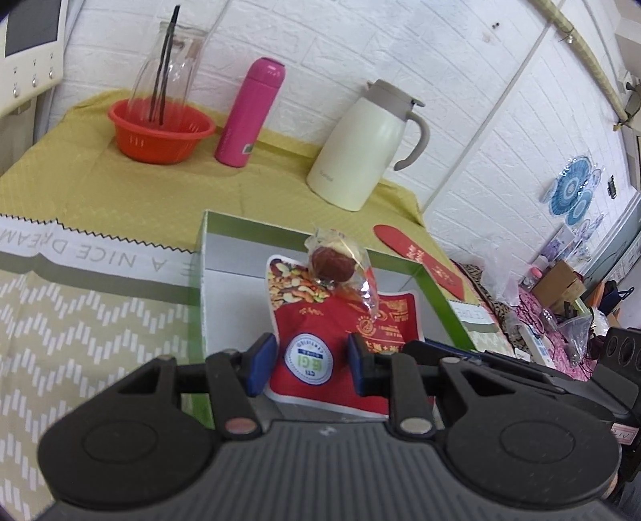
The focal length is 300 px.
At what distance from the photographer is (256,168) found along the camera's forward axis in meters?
0.533

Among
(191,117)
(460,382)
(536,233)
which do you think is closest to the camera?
(460,382)

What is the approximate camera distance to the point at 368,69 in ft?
1.681

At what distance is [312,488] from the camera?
41 millimetres

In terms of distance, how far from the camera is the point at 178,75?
0.334 m

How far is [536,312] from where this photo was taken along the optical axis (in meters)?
1.120

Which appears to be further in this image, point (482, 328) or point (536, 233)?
point (536, 233)

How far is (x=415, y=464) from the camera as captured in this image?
0.047m

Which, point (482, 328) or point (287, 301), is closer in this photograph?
point (287, 301)

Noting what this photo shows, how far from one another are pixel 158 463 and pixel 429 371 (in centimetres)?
8.6

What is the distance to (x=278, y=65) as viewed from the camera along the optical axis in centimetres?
40.5

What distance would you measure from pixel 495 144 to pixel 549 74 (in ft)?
1.050

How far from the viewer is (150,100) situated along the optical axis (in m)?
0.338

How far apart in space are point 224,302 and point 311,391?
0.161m

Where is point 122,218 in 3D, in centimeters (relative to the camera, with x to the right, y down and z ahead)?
(-23.0, -5.3, 26.9)

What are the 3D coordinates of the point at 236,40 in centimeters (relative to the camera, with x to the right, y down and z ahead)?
(-16.9, -40.9, 40.6)

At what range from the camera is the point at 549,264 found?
4.287 feet

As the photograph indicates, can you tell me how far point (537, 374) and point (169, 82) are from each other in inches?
21.67

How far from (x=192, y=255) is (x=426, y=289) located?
28.5 cm

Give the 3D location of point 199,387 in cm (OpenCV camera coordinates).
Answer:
(-4.4, 4.1, 8.9)

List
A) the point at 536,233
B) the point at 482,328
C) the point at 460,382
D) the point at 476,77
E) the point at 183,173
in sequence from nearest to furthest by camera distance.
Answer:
1. the point at 460,382
2. the point at 183,173
3. the point at 482,328
4. the point at 476,77
5. the point at 536,233

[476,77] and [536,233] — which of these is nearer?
[476,77]
